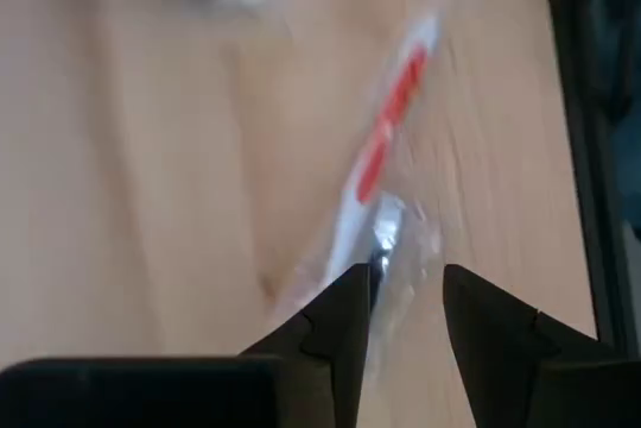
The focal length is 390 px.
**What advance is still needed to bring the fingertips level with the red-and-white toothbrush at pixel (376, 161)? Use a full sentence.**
Moving straight along its axis, the tool tip reaches the level of the red-and-white toothbrush at pixel (376, 161) after 6.5cm.

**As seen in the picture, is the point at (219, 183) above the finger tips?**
Yes.

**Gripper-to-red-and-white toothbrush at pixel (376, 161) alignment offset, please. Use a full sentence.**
To line the gripper up with the red-and-white toothbrush at pixel (376, 161), it should move 0.9cm to the left and 2.2cm up.

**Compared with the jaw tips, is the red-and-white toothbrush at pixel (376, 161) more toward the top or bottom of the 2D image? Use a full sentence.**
The red-and-white toothbrush at pixel (376, 161) is closer to the top edge than the jaw tips.

